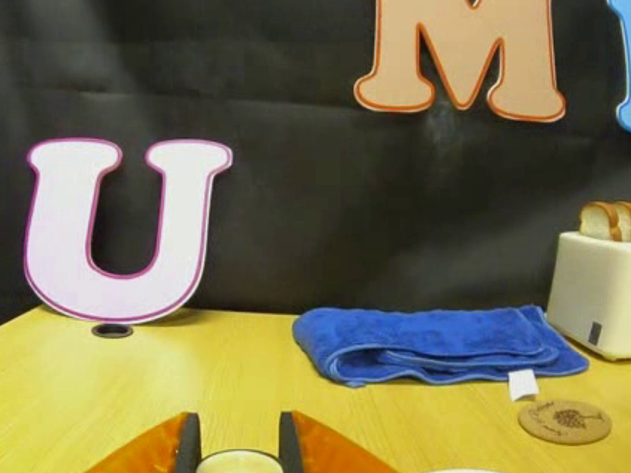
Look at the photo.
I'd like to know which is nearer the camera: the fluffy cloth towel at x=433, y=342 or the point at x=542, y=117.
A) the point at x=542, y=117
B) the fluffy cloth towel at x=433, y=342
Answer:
B
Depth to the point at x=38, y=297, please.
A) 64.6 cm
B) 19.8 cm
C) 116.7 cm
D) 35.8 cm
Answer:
A
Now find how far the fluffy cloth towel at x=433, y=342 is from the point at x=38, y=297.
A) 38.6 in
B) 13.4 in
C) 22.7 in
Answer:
C
